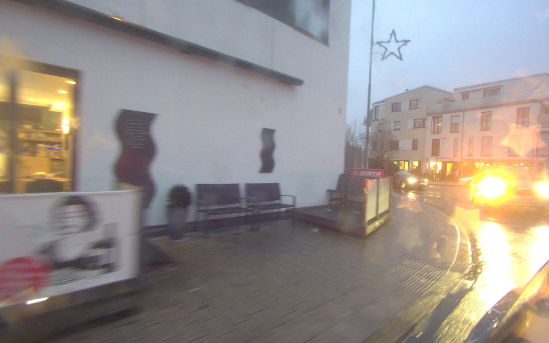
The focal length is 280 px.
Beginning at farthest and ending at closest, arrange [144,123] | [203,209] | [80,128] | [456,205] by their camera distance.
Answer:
[456,205] → [203,209] → [144,123] → [80,128]

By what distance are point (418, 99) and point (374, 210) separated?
44479 mm

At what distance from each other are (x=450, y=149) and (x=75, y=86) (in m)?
45.6

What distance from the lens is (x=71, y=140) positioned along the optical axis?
4218 millimetres

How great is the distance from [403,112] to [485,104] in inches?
445

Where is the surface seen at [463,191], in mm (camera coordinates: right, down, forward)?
(12347, 1436, 18153)

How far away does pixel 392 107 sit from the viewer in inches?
1884

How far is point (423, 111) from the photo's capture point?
4311cm

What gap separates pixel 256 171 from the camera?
650 centimetres

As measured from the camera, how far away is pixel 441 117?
41.6 meters

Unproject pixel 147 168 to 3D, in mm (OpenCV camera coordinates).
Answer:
(-2106, 2, 4855)

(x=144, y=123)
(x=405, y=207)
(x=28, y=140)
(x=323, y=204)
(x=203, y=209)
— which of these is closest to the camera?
(x=28, y=140)

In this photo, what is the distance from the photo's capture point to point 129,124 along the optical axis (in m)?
4.66

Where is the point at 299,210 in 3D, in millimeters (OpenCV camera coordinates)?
(704, 1006, 6972)

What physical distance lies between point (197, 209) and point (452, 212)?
8296 mm

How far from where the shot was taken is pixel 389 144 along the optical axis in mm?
48260

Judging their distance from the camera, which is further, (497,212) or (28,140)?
(497,212)

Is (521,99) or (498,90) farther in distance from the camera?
(498,90)

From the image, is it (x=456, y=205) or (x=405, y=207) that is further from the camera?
(x=456, y=205)

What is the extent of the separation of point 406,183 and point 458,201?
7967 millimetres

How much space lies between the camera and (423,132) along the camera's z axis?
43.0 metres

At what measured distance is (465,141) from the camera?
38300mm

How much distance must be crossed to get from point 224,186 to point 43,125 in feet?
10.1
